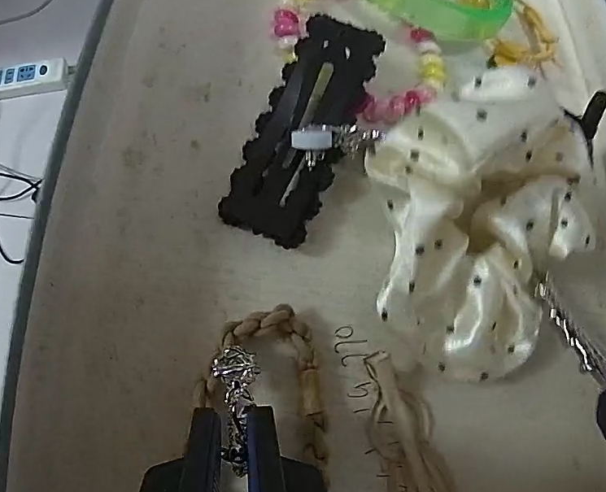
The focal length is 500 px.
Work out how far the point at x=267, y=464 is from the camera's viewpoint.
Approximately 9.2 cm.
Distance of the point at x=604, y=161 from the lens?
19.7 cm or so.
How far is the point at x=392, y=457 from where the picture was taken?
It's roughly 13.9 cm from the lens.
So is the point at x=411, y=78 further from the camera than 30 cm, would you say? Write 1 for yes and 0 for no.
0
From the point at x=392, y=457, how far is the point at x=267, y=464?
That's roughly 6.2 cm.
